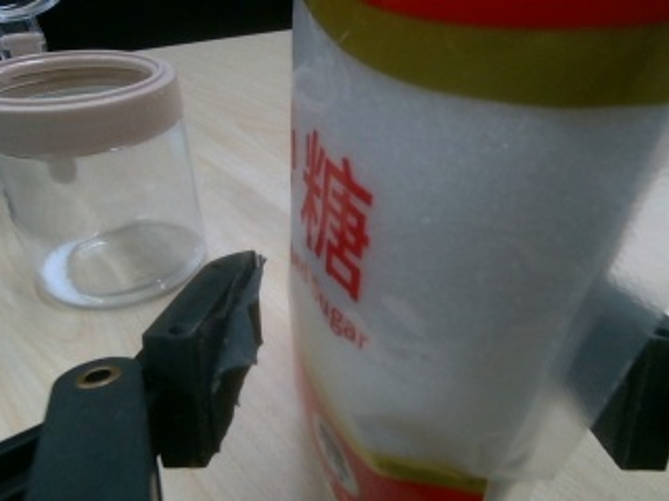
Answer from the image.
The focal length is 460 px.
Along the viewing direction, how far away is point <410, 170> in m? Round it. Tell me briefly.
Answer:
Around 0.06m.
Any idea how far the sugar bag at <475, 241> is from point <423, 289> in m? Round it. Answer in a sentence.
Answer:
It's about 0.01m.
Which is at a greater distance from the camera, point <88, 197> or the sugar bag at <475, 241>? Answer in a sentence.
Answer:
The farther one is point <88, 197>.
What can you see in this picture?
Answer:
A clear bag of white sugar with red lettering stands between two dark gripper fingers on a light wooden table, with an open, empty clear jar to the left.
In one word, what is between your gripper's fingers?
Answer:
Sugar
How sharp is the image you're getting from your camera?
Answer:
Somewhat soft and grainy
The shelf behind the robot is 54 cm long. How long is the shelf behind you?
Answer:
54 cm
